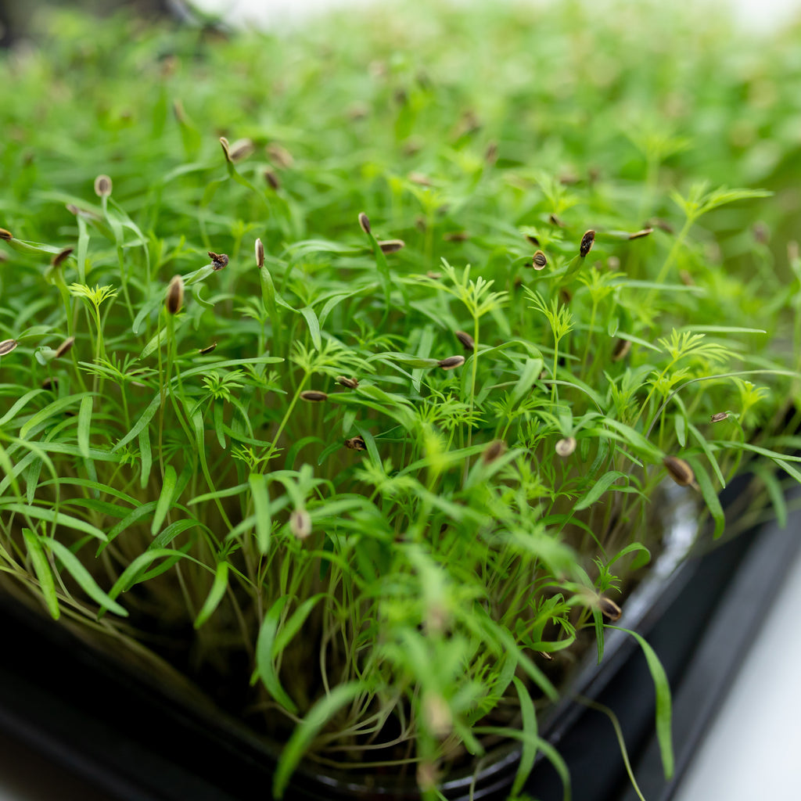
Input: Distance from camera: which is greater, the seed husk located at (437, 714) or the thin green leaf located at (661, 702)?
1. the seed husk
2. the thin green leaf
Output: 2. the thin green leaf
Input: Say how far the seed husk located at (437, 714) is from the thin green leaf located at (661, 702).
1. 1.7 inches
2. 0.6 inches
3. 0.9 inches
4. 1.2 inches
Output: 1. 1.7 inches
